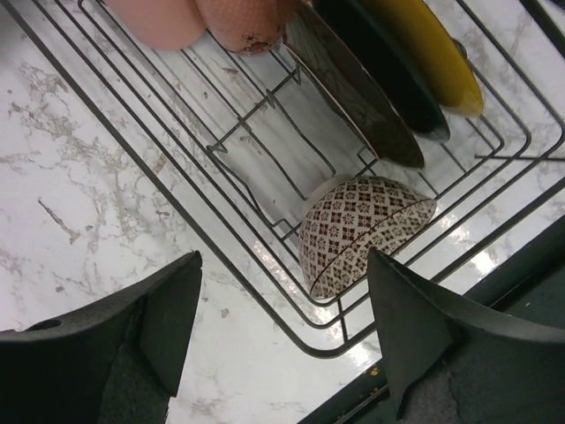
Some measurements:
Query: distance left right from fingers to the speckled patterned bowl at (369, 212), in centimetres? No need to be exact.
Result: 5 right
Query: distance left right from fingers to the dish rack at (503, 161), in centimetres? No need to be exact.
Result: 20 right
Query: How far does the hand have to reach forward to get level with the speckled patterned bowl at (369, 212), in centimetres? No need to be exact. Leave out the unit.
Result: 6
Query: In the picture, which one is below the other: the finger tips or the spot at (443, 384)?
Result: the spot at (443, 384)
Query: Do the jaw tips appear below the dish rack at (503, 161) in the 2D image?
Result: yes
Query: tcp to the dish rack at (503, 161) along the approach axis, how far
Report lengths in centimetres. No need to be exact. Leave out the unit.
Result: 16
